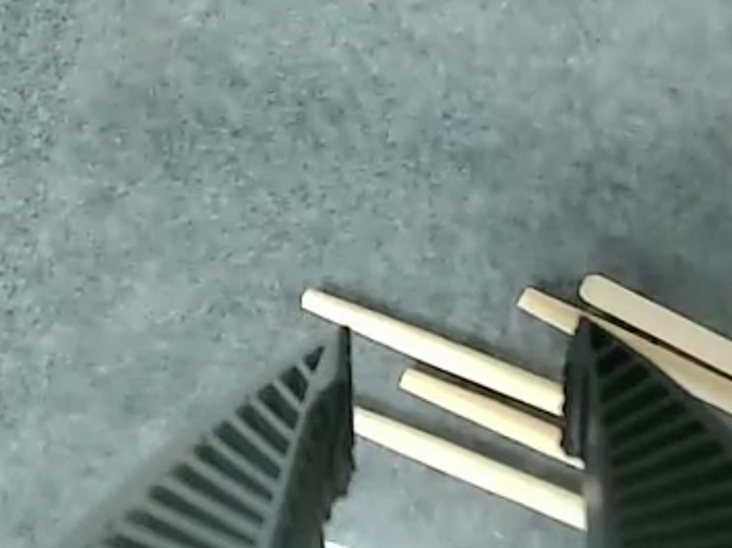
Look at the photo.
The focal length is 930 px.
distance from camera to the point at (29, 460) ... 0.205 m
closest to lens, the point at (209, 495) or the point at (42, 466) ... The point at (209, 495)
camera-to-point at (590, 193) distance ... 0.181 m
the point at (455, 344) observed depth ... 0.185 m
